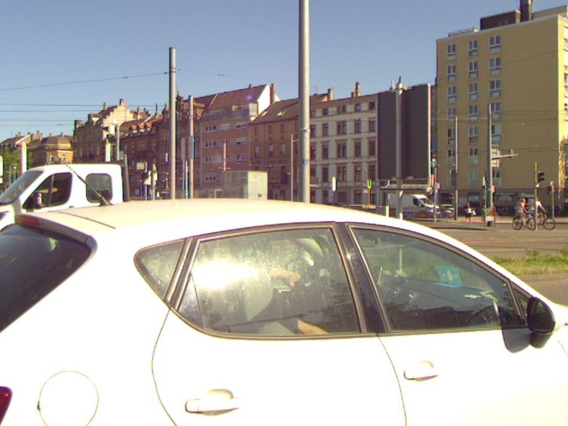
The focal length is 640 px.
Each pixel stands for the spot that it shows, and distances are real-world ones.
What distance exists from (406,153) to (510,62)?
76424 mm

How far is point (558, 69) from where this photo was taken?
79470 mm

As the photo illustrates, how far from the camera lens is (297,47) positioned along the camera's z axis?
34.2 feet

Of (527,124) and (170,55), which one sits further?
(527,124)

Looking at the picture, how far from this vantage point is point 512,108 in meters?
81.7

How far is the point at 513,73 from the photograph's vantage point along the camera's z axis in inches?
3209

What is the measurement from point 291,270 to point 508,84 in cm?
8434

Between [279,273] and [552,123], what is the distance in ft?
269

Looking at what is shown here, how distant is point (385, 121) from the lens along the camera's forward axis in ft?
39.8

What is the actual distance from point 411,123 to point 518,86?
247ft

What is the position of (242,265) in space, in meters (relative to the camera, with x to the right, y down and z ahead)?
(-0.21, 0.25, 3.18)

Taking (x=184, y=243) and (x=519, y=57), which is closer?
(x=184, y=243)

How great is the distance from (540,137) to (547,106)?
365 cm

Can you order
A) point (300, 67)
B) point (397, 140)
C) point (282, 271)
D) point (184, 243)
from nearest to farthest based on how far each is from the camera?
point (184, 243), point (282, 271), point (300, 67), point (397, 140)

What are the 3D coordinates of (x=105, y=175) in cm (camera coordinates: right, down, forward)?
(-401, -81, 1404)

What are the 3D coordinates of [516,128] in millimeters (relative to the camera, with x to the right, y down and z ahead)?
(28240, -9986, 81328)

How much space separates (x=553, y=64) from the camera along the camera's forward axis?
78.4m

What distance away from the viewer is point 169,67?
81.5ft

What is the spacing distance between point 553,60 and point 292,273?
273ft

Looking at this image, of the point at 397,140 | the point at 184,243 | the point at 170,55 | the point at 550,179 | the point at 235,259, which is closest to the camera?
the point at 184,243

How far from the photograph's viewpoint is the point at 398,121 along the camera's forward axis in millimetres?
11923

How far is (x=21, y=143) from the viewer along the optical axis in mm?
24079

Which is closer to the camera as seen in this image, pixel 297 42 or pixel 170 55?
pixel 297 42
